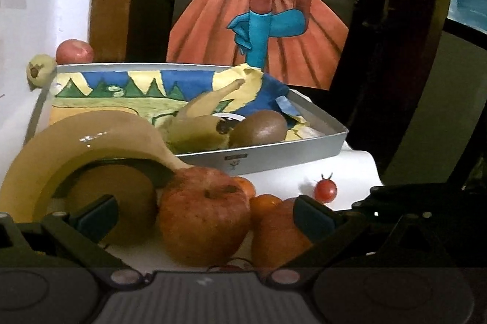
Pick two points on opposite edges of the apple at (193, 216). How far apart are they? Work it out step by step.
Real span ~ 5.7 cm
Opposite edges: (158, 216), (250, 216)
Span in pixels = 250 - 158 = 92 px
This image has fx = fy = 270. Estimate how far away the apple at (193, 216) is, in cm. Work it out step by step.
Depth = focal length * real span / span in pixels = 270 * 5.7 / 92 = 16.7 cm
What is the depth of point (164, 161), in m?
0.202
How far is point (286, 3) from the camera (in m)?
0.732
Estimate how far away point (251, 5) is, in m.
0.717
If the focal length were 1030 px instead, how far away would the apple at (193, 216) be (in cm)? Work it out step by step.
Depth = focal length * real span / span in pixels = 1030 * 5.7 / 92 = 63.8 cm
